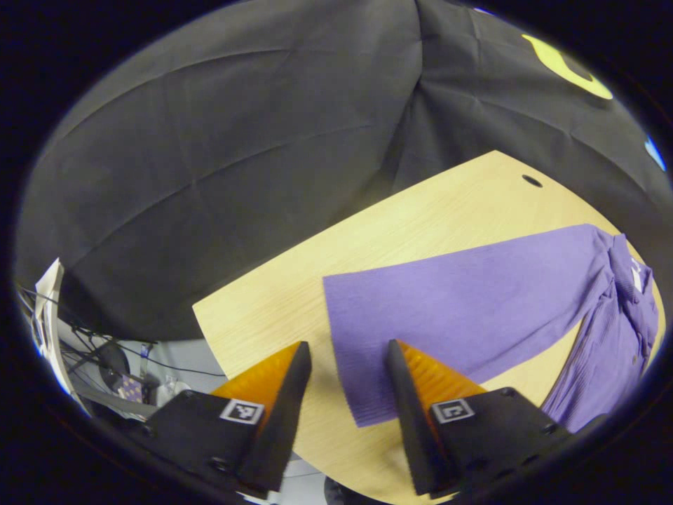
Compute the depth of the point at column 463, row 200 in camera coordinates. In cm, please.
26.9 centimeters

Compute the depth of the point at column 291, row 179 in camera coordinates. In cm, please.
70.4 centimeters

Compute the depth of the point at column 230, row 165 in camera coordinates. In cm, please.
54.1 centimeters

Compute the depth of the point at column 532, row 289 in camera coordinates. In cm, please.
15.5 centimeters

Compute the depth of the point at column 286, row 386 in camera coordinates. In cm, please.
8.6 centimeters

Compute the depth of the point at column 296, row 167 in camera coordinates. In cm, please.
68.9 centimeters

